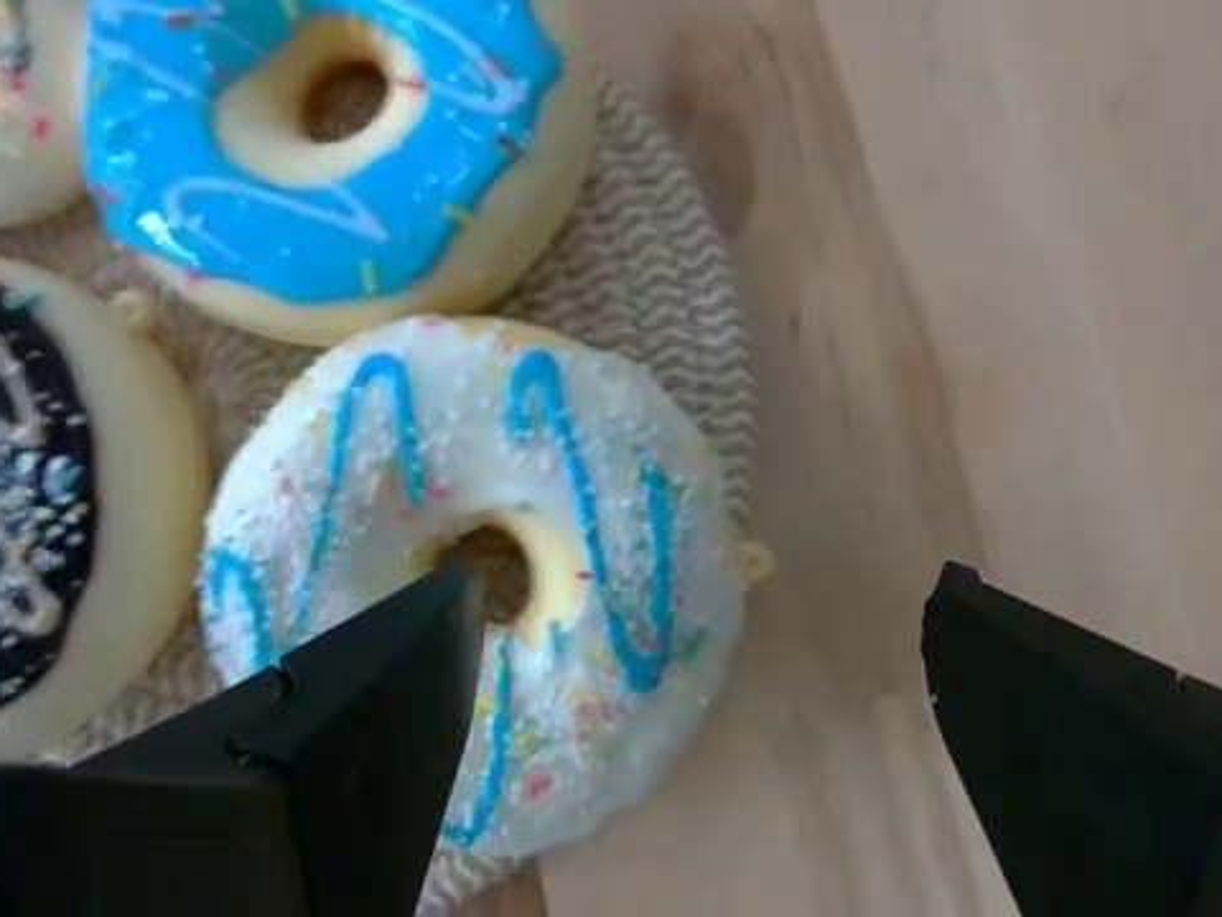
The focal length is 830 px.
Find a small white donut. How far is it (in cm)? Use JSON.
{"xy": [464, 424], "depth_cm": 11.8}
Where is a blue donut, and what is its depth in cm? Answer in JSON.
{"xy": [327, 243], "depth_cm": 12.2}
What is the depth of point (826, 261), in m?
0.16
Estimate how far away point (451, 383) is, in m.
0.12
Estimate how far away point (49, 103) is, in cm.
13.3
